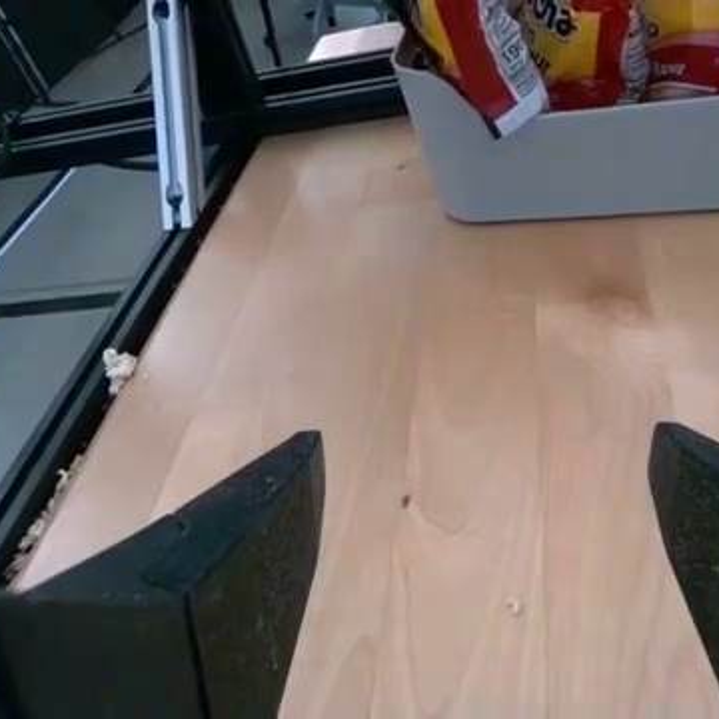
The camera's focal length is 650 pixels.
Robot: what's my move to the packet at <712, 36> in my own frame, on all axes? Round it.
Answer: Right by 11cm, up by 9cm, forward by 20cm
